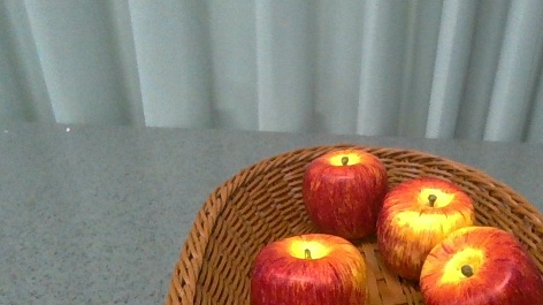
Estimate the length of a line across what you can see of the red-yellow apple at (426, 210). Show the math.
True size ~ 7.3 cm
Opposite edges: (382, 257), (453, 184)
Size in pixels = sqrt((453 - 382)**2 + (257 - 184)**2) = 102 px
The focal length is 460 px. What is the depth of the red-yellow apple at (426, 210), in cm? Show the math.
Depth = focal length * true size / size in pixels = 460 * 7.3 / 102 = 32.9 cm
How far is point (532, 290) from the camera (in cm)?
24.6
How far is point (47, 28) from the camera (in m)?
0.60
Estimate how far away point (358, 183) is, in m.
0.34
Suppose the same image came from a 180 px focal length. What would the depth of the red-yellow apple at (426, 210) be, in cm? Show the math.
Depth = focal length * true size / size in pixels = 180 * 7.3 / 102 = 12.9 cm
